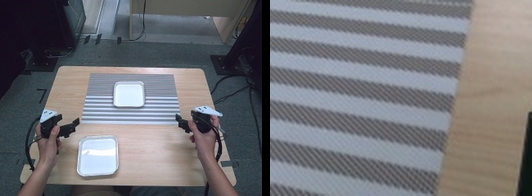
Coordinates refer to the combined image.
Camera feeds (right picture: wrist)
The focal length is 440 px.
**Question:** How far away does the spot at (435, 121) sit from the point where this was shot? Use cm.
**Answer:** 21.5 centimeters from the camera.

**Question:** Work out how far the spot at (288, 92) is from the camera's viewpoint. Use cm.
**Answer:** It's 22.7 centimeters away.

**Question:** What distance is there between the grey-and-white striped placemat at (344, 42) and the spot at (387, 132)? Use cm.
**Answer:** About 6.7 centimeters.

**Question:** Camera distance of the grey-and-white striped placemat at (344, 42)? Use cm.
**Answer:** The depth is 24.9 centimeters.

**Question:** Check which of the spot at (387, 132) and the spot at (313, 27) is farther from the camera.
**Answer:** The spot at (313, 27) sits farther back.

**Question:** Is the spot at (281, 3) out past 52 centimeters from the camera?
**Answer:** no

